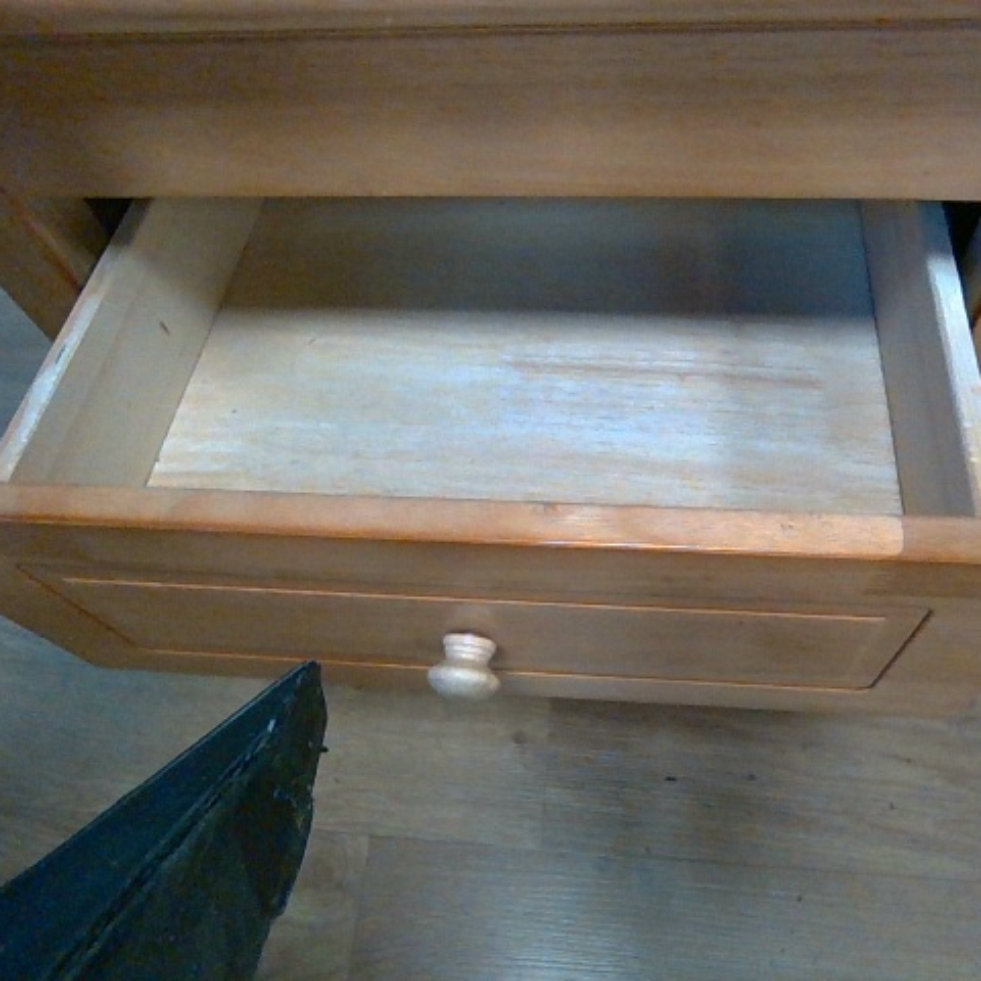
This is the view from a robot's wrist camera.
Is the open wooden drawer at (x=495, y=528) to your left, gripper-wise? yes
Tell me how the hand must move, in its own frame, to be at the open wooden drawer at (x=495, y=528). left: 0.031 m, down: 0.048 m and forward: 0.112 m
